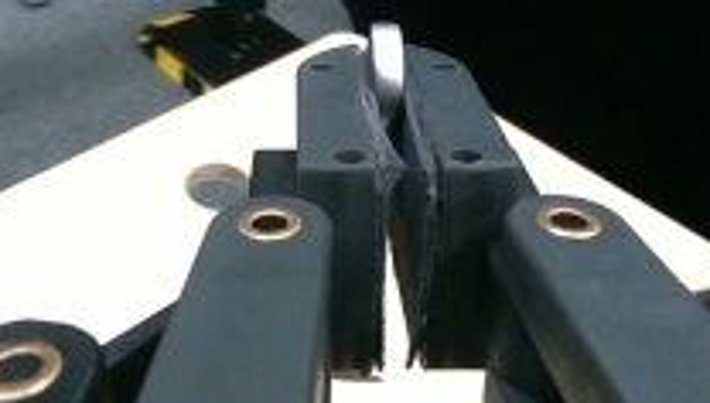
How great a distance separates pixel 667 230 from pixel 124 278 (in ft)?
1.328

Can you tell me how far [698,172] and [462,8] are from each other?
0.492m

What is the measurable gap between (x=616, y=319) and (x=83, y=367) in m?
0.044

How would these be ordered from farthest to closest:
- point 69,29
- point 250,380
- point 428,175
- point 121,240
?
point 69,29
point 121,240
point 428,175
point 250,380

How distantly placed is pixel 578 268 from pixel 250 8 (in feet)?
5.622

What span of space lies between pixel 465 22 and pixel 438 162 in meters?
1.314

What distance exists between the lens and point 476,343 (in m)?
0.094

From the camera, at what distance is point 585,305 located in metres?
0.066

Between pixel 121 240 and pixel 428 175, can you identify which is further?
pixel 121 240

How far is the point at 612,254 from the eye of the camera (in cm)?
7.2

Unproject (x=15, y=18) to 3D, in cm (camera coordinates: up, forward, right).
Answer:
(45.1, 176.9, -84.1)

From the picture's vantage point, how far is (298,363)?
0.193 feet

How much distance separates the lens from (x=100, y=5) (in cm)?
187.5

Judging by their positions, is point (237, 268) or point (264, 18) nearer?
point (237, 268)

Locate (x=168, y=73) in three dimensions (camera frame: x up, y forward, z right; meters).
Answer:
(0.304, 1.725, -0.442)

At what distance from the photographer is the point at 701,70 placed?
1.062 m

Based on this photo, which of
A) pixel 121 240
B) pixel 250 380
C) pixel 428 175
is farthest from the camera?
pixel 121 240

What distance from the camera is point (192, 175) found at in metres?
0.532

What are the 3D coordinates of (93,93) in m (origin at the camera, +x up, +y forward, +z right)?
(0.241, 1.621, -0.584)

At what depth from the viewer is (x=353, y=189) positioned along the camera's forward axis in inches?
3.30

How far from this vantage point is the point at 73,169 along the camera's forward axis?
51.1 centimetres

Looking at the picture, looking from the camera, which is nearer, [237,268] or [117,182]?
[237,268]

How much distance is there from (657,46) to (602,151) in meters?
0.205
